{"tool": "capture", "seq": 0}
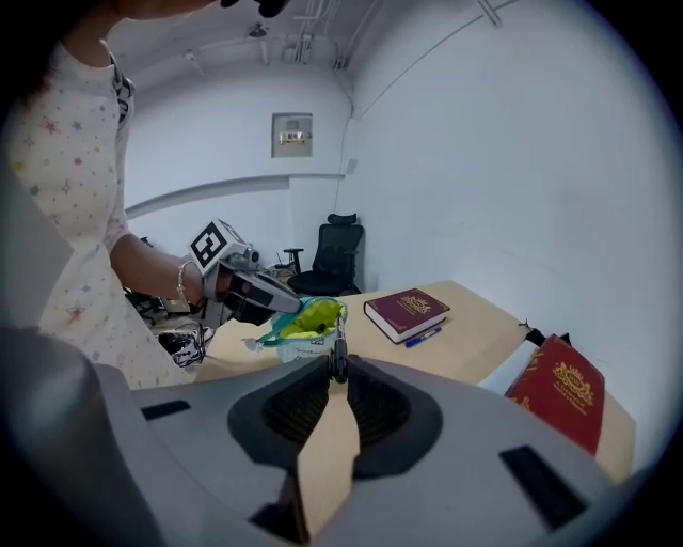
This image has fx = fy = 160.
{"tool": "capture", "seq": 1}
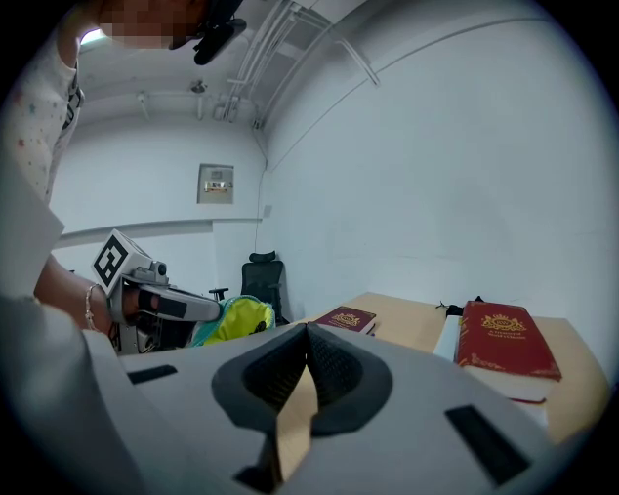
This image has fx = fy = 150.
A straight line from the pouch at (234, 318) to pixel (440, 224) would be 74.7 cm long.
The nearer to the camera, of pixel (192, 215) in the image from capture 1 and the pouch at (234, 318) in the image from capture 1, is the pouch at (234, 318) in the image from capture 1.
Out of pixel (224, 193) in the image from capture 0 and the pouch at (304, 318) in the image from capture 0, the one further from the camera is pixel (224, 193) in the image from capture 0.
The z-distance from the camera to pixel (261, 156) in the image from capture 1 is 187.0 cm.
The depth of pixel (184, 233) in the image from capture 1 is 144.7 cm.
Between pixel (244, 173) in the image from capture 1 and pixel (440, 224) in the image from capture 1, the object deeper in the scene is pixel (244, 173) in the image from capture 1.
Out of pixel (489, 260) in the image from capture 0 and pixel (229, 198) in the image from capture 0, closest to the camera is pixel (489, 260) in the image from capture 0.
